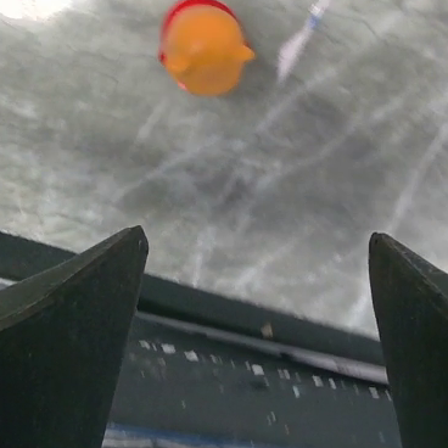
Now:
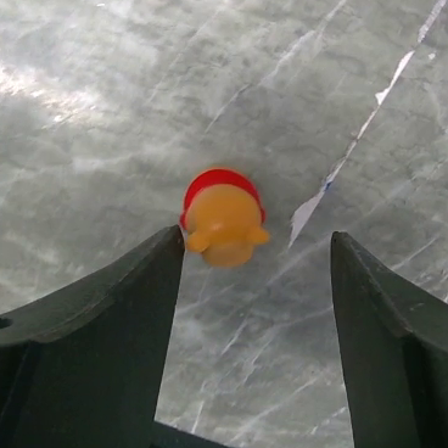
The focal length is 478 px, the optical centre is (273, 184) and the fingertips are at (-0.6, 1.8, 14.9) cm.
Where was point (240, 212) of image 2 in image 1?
[222, 31]
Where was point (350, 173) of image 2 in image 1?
[337, 5]
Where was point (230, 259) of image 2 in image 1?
[215, 84]
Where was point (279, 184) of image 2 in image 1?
[262, 19]
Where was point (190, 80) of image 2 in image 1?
out of view
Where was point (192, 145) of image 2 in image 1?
out of view
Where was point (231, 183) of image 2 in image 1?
[212, 5]
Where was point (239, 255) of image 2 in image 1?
[223, 76]
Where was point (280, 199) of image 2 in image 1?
[264, 35]
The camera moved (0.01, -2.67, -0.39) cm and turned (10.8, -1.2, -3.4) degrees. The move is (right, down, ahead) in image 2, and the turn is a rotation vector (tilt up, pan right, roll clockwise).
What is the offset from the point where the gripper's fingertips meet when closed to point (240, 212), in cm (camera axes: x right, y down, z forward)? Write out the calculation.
Match in image 1: (222, 31)
Lens distortion: small
With the camera's turn undone = (222, 31) rotated by (-10.8, 1.2, 3.4) degrees = (240, 124)
Shift in y = 124 - 212 = -88 px
Pixels from centre = 124 - 184 = -60 px
Depth = (focal length * move down - pixels from centre * move ahead) / shift = (478 * (-2.67) - (-60) * (-0.39)) / (-88) = (-1276.26 - 23.4) / (-88) = -1299.66 / (-88) = 14.8 cm
Right of the camera = (x - centre x) * depth / focal length = (240 - 273) * 14.8 / 478 = -1.0 cm
Down from the camera = (y - centre y) * depth / focal length = (212 - 184) * 14.8 / 478 = 0.9 cm
Offset = (right, down, depth) - fingertips = (-1.0, 0.9, 14.8) - (-0.6, 1.8, 14.9) = (-0.4, -0.9, -0.1) cm
Is that point where the fingertips would close? maybe
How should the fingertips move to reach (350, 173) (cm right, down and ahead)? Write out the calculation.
Match in image 1: (337, 5)
Lens distortion: small
With the camera's turn undone = (337, 5) rotated by (-10.8, 1.2, 3.4) degrees = (351, 106)
Shift in y = 106 - 173 = -67 px
Pixels from centre = 106 - 184 = -78 px
Depth = (focal length * move down - pixels from centre * move ahead) / shift = (478 * (-2.67) - (-78) * (-0.39)) / (-67) = (-1276.26 - 30.42) / (-67) = -1306.68 / (-67) = 19.5 cm
Right of the camera = (x - centre x) * depth / focal length = (350 - 273) * 19.5 / 478 = 3.1 cm
Down from the camera = (y - centre y) * depth / focal length = (173 - 184) * 19.5 / 478 = -0.4 cm
Offset = (right, down, depth) - fingertips = (3.1, -0.4, 19.5) - (-0.6, 1.8, 14.9) = (3.7, -2.2, 4.6) cm
Is that point where the fingertips would close? no
